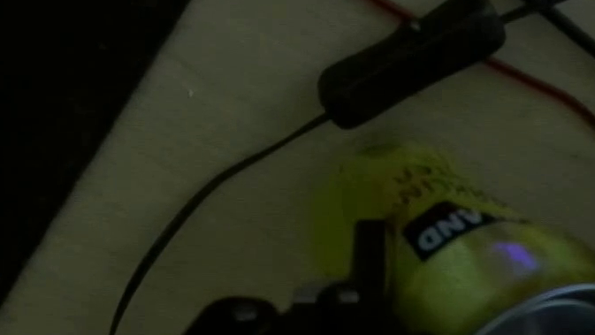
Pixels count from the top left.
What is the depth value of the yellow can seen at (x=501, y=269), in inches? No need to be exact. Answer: 5 inches
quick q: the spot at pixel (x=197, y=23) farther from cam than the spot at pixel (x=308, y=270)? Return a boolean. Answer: False
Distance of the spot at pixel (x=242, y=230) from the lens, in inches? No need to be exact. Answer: 10 inches
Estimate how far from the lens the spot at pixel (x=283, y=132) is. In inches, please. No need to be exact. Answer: 9 inches
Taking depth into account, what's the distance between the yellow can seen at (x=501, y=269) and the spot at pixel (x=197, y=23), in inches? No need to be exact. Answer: 5 inches
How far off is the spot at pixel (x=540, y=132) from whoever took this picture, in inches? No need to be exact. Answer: 9 inches
